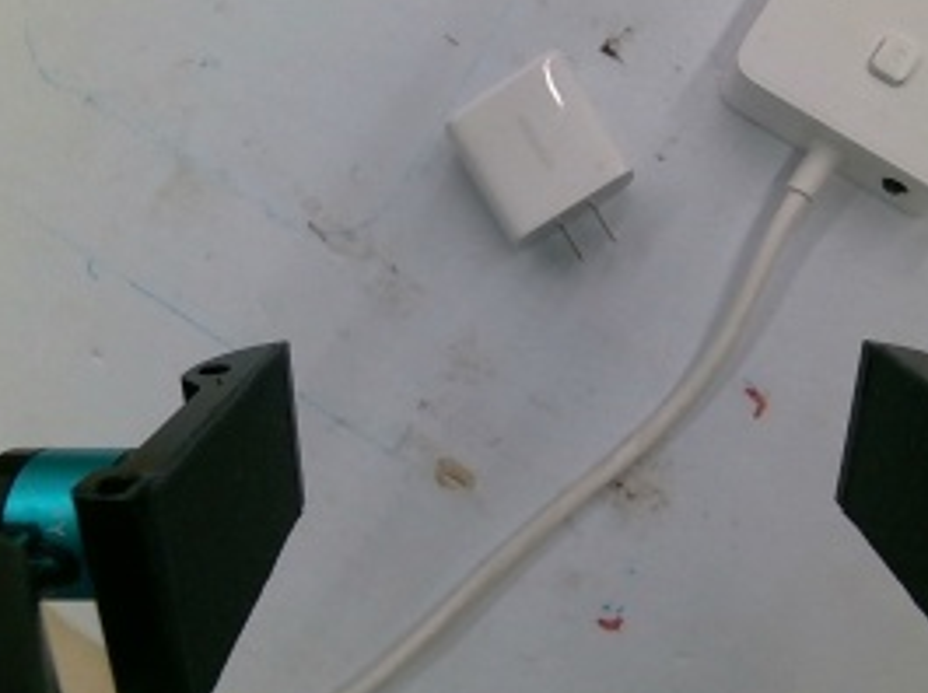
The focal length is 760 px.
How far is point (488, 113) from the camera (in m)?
0.251
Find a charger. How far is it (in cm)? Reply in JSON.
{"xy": [541, 173], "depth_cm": 24.9}
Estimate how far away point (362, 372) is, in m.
0.289
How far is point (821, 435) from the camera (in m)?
0.269
